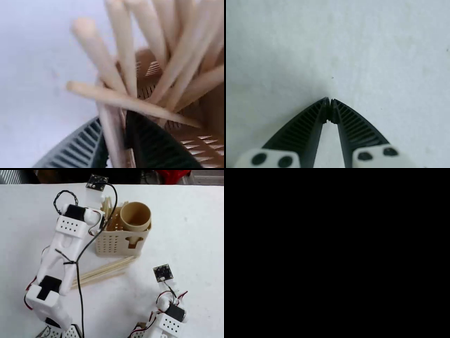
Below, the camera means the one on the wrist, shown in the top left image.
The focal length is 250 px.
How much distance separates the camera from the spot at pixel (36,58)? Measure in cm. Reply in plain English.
Around 24.6 centimeters.
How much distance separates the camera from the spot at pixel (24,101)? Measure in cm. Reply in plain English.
Around 24.4 centimeters.
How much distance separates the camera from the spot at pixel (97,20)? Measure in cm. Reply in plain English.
Around 24.5 centimeters.
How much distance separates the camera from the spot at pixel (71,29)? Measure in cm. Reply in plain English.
Around 24.6 centimeters.
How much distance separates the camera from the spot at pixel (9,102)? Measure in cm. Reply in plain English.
Around 24.5 centimeters.
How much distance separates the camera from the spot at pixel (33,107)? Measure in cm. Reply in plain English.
Around 24.3 centimeters.
